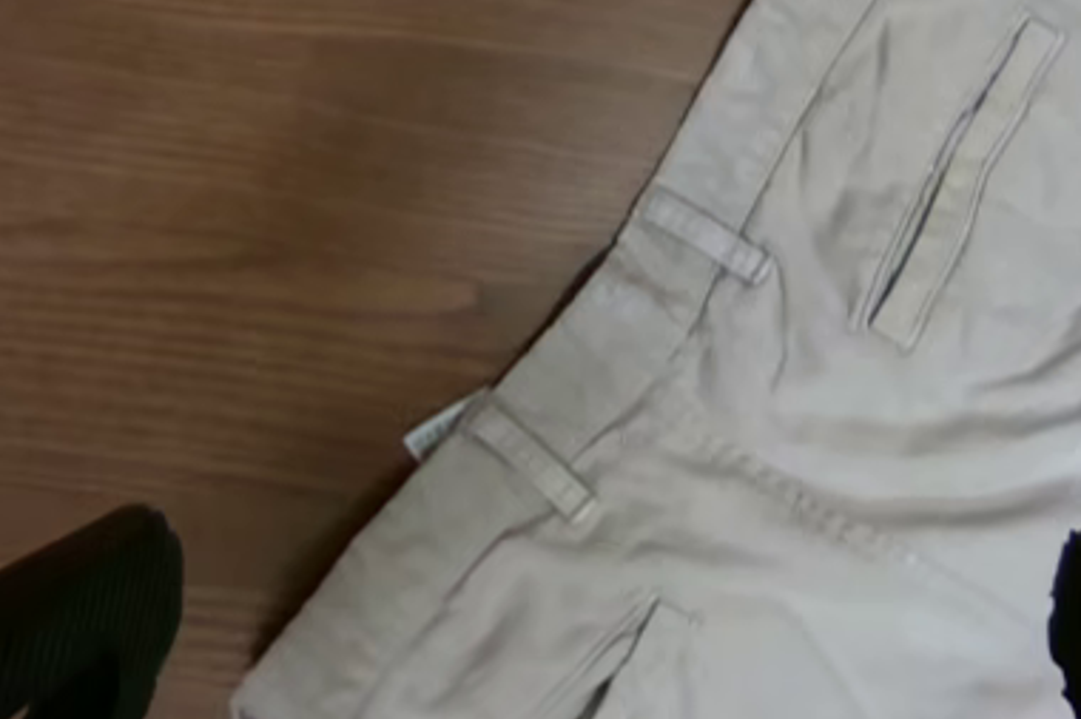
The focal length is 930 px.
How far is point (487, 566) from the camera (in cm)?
34.1
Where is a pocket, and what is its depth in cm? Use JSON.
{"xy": [940, 217], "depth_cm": 36.3}
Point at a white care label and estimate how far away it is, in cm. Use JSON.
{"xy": [428, 436], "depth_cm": 34.1}
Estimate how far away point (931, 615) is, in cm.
35.6
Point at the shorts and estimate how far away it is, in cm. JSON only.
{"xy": [1065, 265], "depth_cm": 36.7}
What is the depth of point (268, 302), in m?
0.337
